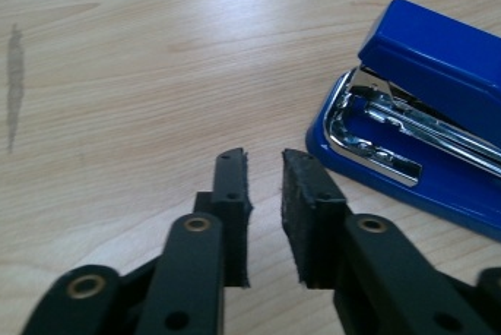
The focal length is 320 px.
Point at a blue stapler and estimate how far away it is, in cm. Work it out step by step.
Location: (427, 126)
Opposite edges: (419, 207), (490, 36)
Apparent span = √((490 - 419)² + (207 - 36)²) = 185 px
Actual span ≈ 6.9 cm
Depth = focal length × actual span / apparent span = 320 × 6.9 / 185 = 11.9 cm
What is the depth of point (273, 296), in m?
0.13
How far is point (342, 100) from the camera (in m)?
0.14
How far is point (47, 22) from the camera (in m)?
0.20
